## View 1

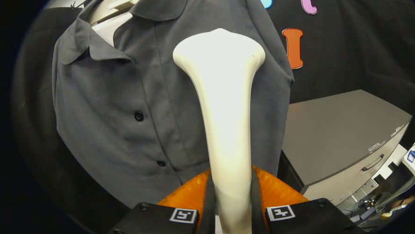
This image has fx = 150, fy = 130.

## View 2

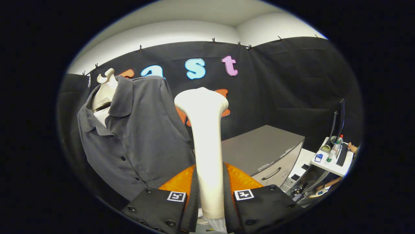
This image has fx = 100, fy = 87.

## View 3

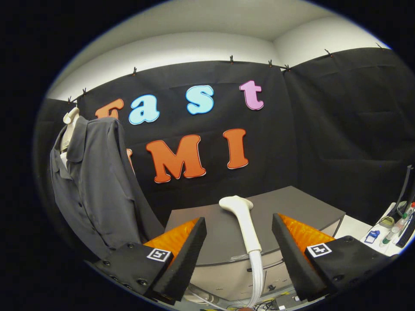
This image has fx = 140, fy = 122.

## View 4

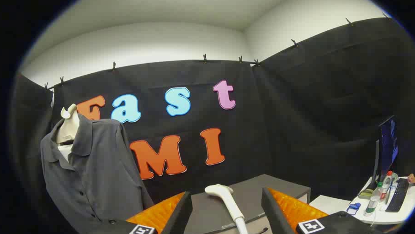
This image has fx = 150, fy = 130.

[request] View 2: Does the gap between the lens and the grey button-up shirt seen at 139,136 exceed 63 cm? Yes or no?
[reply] No.
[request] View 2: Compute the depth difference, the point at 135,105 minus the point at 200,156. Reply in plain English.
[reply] Taking the point at 200,156 as the reference, the point at 135,105 is farther away by 13.6 cm.
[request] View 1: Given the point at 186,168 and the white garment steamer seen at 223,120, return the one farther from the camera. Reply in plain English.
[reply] Out of the point at 186,168 and the white garment steamer seen at 223,120, the one further from the camera is the point at 186,168.
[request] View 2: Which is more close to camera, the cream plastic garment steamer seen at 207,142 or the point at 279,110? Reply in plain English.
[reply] Between the cream plastic garment steamer seen at 207,142 and the point at 279,110, the one closer to the camera is the cream plastic garment steamer seen at 207,142.
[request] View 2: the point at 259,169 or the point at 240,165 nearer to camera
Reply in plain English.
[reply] Comparing the point at 259,169 with the point at 240,165, the nearer to the camera is the point at 259,169.
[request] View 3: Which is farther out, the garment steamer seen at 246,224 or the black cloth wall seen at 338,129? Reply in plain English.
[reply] Between the garment steamer seen at 246,224 and the black cloth wall seen at 338,129, the object deeper in the scene is the black cloth wall.
